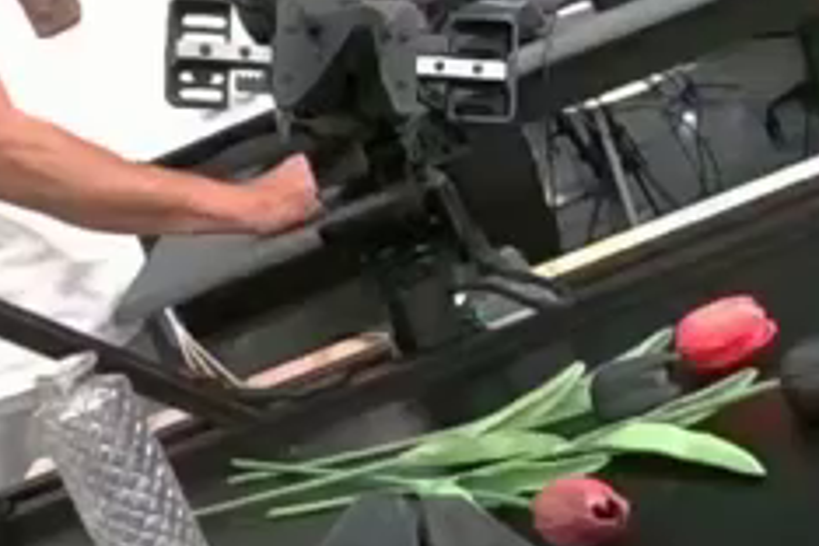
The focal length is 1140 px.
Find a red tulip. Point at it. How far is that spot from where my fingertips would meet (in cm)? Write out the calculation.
Where the fingertips would meet: at (436, 540), depth ≈ 10.9 cm
Red tulip: at (579, 516), depth ≈ 46.4 cm
Ahead = object depth − fingertip depth = 46.4 − 10.9 = 35.5 cm
Right of the fingertips ≈ 9.3 cm
Down from the fingertips ≈ 5.1 cm
Straight-line distance = √(ahead² + right² + down²) = √(35.5² + 9.3² + 5.1²) = 37.1 cm
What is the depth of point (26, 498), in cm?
81.8
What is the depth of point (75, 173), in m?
0.937
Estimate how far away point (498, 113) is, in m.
0.601
